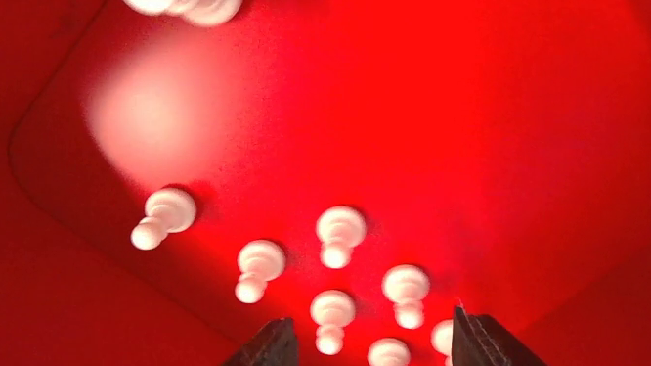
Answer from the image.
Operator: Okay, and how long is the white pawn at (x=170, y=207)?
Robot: 22 mm
